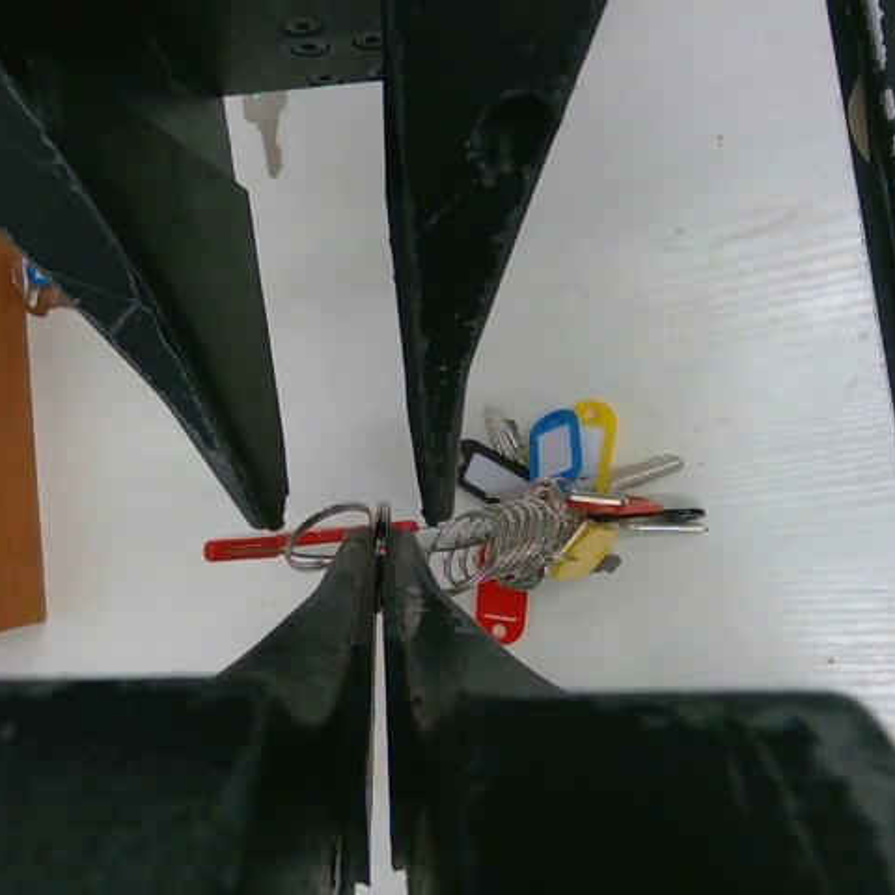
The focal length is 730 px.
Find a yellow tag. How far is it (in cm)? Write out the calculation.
Position in the image: (593, 541)
Edges: (560, 579), (606, 528)
Span in the image = sqrt((606 - 560)^2 + (579 - 528)^2) = 69 px
Actual span: about 2.8 cm
Depth = focal length * actual span / span in the image = 730 * 2.8 / 69 = 29.6 cm
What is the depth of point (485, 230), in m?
0.08
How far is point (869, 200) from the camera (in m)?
0.27
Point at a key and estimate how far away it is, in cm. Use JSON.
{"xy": [258, 112], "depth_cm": 37.7}
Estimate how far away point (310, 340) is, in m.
0.36
